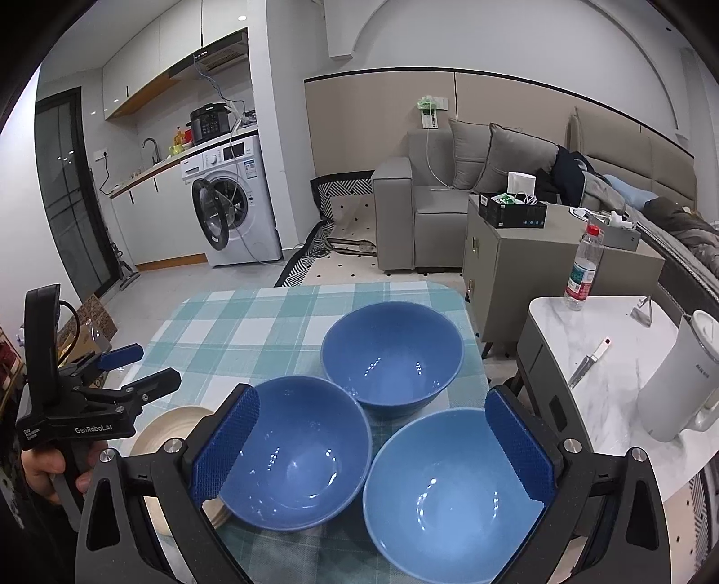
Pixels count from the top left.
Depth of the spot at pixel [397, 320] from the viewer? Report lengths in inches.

15.2 inches

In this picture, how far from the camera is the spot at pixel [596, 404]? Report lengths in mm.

373 millimetres

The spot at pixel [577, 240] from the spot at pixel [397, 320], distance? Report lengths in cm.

64.2 centimetres

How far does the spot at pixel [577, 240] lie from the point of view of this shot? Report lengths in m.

0.617 metres

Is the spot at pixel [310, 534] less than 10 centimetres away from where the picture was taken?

no

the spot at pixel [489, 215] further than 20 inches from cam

yes

